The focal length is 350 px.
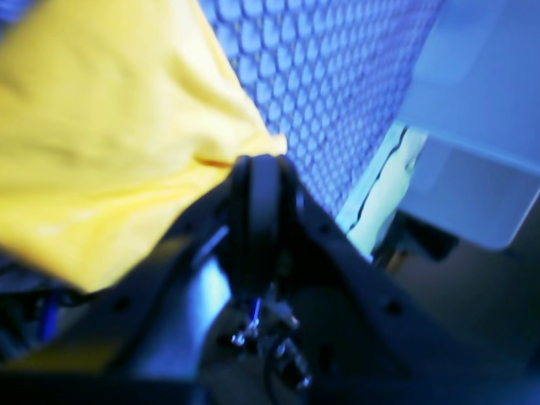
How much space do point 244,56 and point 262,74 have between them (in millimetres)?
34

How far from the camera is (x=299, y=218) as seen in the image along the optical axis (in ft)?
0.298

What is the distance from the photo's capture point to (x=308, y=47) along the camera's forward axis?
0.359 metres

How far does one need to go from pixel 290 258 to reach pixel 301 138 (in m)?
0.376

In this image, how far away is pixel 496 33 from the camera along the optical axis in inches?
27.56

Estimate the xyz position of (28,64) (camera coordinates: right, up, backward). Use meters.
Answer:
(-0.102, 0.059, -0.140)

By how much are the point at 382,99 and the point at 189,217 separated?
0.632 meters

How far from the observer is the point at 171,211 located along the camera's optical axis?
0.792 feet

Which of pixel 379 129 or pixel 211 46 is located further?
pixel 379 129

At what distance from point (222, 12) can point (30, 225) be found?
18.8cm

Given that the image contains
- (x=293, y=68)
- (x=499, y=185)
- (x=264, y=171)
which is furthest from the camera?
(x=499, y=185)

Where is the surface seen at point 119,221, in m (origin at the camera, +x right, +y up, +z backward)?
(-0.094, -0.012, -0.211)

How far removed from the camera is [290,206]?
0.096 m

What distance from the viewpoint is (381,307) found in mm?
66

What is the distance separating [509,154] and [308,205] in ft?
2.538

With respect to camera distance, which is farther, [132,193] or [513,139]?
[513,139]

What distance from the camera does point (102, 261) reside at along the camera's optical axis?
0.203 metres

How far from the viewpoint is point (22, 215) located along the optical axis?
165 mm

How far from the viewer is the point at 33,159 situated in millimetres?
155

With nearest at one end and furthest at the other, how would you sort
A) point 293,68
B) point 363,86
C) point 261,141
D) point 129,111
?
point 129,111 < point 261,141 < point 293,68 < point 363,86

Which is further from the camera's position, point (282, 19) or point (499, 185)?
point (499, 185)

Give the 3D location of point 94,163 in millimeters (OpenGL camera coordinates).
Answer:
(-92, 20, -176)

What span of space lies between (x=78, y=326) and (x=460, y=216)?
1675 mm
